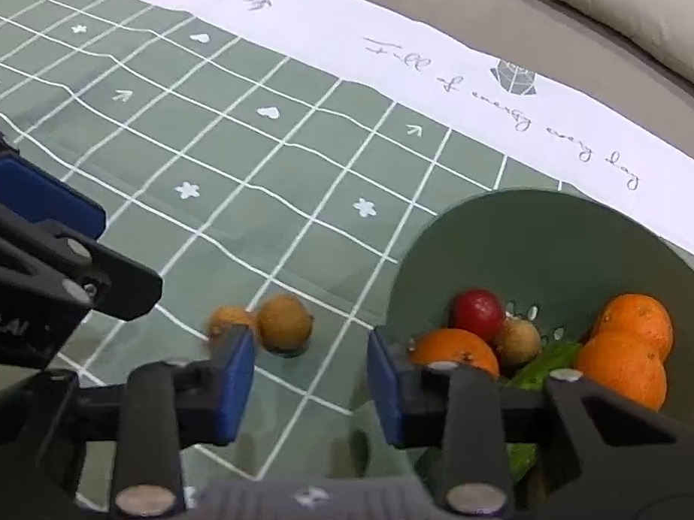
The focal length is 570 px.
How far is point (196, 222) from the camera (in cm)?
31.3
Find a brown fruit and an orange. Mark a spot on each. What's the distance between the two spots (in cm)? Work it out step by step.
Brown fruit: at (285, 323), depth ≈ 25.8 cm
Orange: at (443, 343), depth ≈ 24.9 cm
Offset across the image ≈ 7.4 cm
Depth offset = 25.8 − 24.9 = 0.9 cm
Total distance = √(offset across the image² + depth offset²) = √(7.4² + 0.9²) = 7.5 cm
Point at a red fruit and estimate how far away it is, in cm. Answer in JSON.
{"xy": [477, 309], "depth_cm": 27.0}
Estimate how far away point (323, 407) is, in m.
0.252
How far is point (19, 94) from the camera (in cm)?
35.5
